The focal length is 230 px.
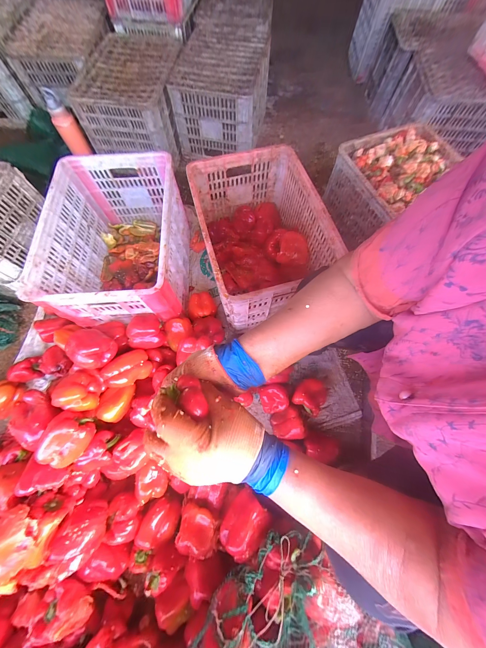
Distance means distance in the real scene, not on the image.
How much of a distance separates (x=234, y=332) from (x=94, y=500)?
59.7 cm

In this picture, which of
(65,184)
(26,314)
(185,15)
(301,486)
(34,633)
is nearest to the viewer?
(301,486)

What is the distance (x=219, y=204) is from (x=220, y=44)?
636 mm

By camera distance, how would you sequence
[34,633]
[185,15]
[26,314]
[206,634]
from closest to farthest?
[206,634] → [34,633] → [26,314] → [185,15]

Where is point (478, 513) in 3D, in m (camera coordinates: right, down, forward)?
(0.178, 0.143, 0.173)

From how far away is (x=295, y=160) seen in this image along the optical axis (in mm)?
721

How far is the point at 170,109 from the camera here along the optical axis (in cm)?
91.6

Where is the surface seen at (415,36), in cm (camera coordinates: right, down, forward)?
(82.3, -136.7, 108.7)

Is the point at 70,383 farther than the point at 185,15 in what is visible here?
No

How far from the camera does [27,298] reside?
0.548m

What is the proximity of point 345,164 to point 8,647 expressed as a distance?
1.460m

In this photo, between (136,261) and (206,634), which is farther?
(136,261)

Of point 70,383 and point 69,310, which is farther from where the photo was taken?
point 69,310

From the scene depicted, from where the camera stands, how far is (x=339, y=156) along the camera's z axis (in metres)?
0.781

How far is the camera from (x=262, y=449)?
0.244 meters

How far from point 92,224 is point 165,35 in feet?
2.956

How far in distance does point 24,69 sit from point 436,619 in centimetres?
181.4

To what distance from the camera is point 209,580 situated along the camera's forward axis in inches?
20.20

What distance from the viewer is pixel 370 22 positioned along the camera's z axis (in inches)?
51.91

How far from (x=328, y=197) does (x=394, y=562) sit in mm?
1002

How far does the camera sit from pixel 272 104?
1.246m

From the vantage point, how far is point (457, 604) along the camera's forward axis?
0.570ft

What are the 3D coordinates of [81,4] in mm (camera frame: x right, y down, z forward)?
(-722, -1427, 1019)
